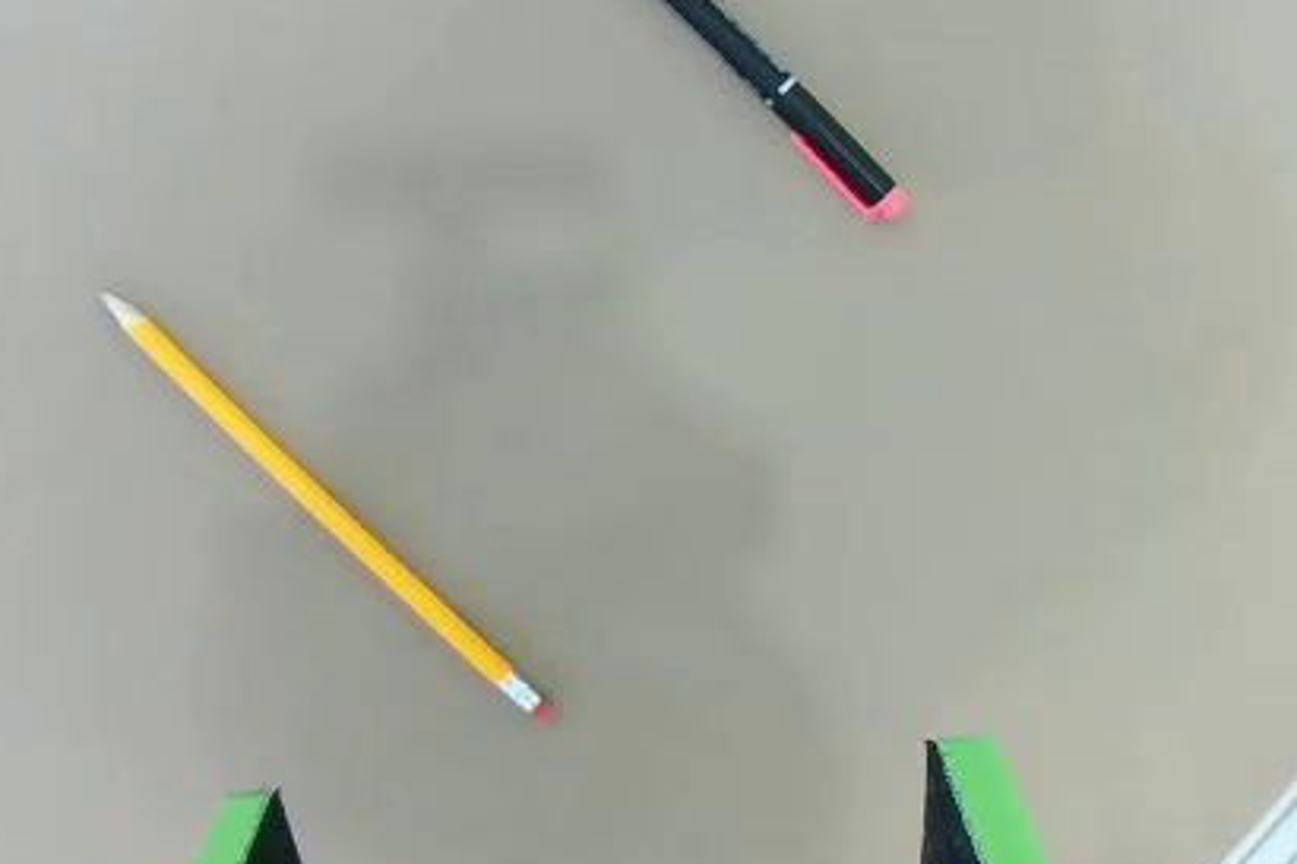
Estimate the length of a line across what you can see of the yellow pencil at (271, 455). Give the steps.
Physical span ≈ 19.0 cm
Edges: (103, 295), (544, 717)
Span in the image = √((544 − 103)² + (717 − 295)²) = 610 px
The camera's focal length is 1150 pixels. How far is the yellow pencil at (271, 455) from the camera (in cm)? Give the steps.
Distance from the camera = focal length × physical span ÷ span in the image = 1150 × 19.0 ÷ 610 = 35.8 cm
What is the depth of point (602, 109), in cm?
33.0
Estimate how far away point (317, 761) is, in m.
0.352
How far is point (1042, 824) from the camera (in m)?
0.367
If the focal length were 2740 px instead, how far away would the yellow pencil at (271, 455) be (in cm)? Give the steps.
Distance from the camera = focal length × physical span ÷ span in the image = 2740 × 19.0 ÷ 610 = 85.3 cm
